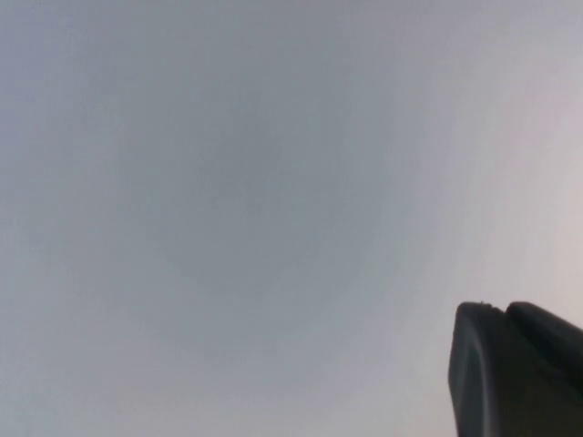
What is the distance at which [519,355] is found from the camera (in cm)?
8.5

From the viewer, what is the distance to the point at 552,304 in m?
0.331

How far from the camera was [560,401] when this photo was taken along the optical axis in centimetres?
7.1

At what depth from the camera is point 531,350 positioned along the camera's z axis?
0.087 metres

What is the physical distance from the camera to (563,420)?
65 mm

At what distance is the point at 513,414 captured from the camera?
0.067 m
